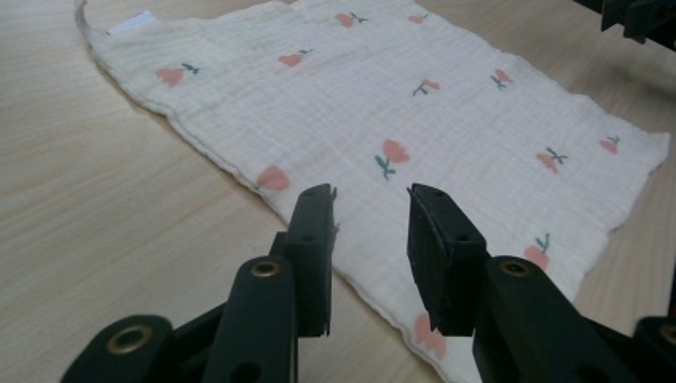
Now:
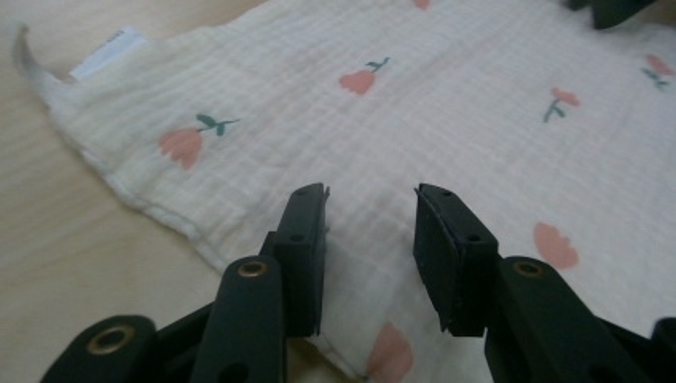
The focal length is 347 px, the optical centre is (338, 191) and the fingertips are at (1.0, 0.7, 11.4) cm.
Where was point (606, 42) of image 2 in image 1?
[473, 60]
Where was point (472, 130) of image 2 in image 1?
[360, 92]
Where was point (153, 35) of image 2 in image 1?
[162, 18]
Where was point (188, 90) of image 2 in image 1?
[179, 49]
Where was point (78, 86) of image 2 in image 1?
[111, 37]
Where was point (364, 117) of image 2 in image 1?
[290, 78]
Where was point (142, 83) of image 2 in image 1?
[150, 41]
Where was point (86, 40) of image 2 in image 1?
[120, 14]
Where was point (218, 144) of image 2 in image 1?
[192, 78]
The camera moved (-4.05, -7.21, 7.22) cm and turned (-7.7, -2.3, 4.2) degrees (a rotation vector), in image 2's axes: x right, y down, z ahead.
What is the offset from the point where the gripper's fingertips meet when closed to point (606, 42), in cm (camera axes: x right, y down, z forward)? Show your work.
Match in image 1: (473, 60)
Lens distortion: small
Corrected for the turn = (473, 60) rotated by (7.7, 2.3, -4.2) degrees = (486, -10)
Parallax in x = 486 - 606 = -120 px
Pixels from centre = 486 - 338 = 148 px
Depth = (focal length * move right - pixels from centre * move ahead) / parallax = (347 * (-4.05) - 148 * 7.22) / (-120) = (-1405.35 - 1068.56) / (-120) = -2473.91 / (-120) = 20.6 cm
Right of the camera ≈ 16.1 cm
Down from the camera ≈ -9.0 cm
From the fingertips = (right, down, depth) - fingertips = (16.1, -9.0, 20.6) - (1.0, 0.7, 11.4) = (15.1, -9.7, 9.2) cm
Is that point where the fingertips would close? no
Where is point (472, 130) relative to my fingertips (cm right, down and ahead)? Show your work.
Match in image 1: (360, 92)
Lens distortion: small
Corrected for the turn = (360, 92) rotated by (7.7, 2.3, -4.2) degrees = (366, 37)
Parallax in x = 366 - 472 = -106 px
Pixels from centre = 366 - 338 = 28 px
Depth = (focal length * move right - pixels from centre * move ahead) / parallax = (347 * (-4.05) - 28 * 7.22) / (-106) = (-1405.35 - 202.16) / (-106) = -1607.51 / (-106) = 15.2 cm
Right of the camera = (x - centre x) * depth / focal length = (472 - 338) * 15.2 / 347 = 5.9 cm
Down from the camera = (y - centre y) * depth / focal length = (130 - 191) * 15.2 / 347 = -2.7 cm
From the fingertips = (right, down, depth) - fingertips = (5.9, -2.7, 15.2) - (1.0, 0.7, 11.4) = (4.9, -3.4, 3.8) cm
Is that point where the fingertips would close? no
